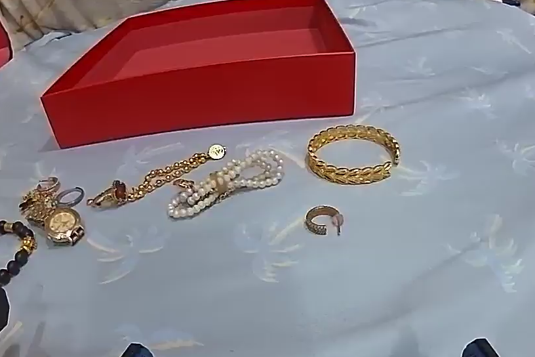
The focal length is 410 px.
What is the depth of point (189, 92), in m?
0.264
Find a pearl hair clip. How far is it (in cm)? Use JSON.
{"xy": [195, 198], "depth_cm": 21.5}
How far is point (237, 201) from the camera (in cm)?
22.1
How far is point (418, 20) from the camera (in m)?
0.434
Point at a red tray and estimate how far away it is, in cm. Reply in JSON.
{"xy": [250, 86], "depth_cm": 26.6}
